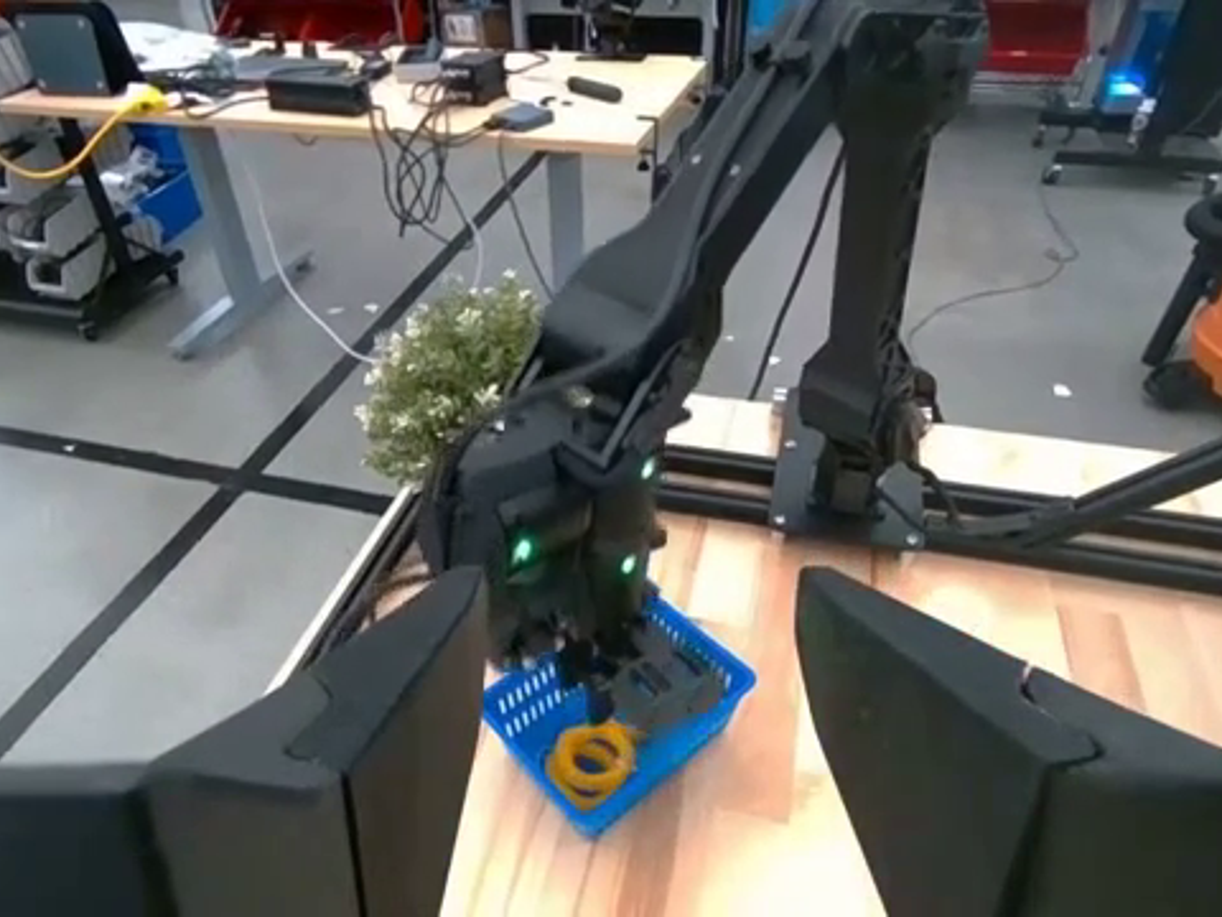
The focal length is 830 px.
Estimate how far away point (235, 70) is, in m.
2.207
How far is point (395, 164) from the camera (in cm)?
198.5
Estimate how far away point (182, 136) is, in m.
2.487
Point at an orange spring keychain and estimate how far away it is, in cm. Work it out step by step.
Position in the image: (591, 747)
Edge pixels: (567, 729), (621, 783)
Apparent span = √((621 − 567)² + (783 − 729)²) = 76 px
Real span ≈ 5.1 cm
Depth = focal length × real span / apparent span = 830 × 5.1 / 76 = 55.7 cm
